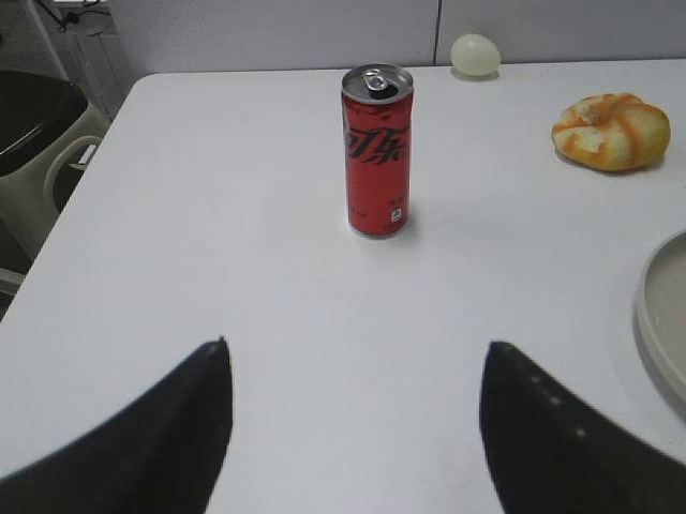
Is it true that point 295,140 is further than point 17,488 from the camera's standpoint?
Yes

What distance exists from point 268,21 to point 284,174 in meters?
0.233

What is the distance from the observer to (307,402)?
1.179 ft

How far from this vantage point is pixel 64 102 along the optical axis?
81.4cm

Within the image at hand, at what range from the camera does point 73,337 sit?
1.334ft

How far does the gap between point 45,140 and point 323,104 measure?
445mm

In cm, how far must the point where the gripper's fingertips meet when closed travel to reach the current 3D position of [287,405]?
25.5

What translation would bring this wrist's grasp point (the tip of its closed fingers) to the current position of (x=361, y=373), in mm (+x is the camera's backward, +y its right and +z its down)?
(-252, 11, 63)

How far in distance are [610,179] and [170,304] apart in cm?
41.2

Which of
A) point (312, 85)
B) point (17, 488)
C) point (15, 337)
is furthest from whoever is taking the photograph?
point (312, 85)

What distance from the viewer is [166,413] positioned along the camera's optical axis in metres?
0.086

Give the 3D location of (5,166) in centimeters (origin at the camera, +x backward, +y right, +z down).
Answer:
(-74.6, -47.3, -10.2)

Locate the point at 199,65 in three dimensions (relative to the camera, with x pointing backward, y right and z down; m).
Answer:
(-0.691, -0.187, -0.227)

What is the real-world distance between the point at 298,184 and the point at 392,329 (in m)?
0.191

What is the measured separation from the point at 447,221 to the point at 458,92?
0.219 meters

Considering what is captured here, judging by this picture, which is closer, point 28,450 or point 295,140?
point 28,450

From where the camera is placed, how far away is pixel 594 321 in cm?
39.2

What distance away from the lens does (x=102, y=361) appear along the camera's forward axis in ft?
1.283

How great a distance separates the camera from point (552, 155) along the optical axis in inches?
20.82

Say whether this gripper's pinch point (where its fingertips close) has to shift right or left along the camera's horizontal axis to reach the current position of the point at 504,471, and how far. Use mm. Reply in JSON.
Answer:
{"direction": "right", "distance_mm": 30}

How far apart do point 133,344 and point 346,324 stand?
0.529 ft

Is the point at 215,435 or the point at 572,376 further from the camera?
the point at 572,376

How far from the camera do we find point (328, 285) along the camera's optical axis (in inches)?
16.89

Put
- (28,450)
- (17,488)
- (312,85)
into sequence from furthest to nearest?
(312,85) > (28,450) > (17,488)

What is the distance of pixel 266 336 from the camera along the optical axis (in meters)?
0.398

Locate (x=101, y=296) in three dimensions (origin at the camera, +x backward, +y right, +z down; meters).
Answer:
(-0.434, -0.197, 0.046)

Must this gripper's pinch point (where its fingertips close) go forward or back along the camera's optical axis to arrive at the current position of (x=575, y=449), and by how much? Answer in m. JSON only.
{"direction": "back", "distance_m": 0.044}
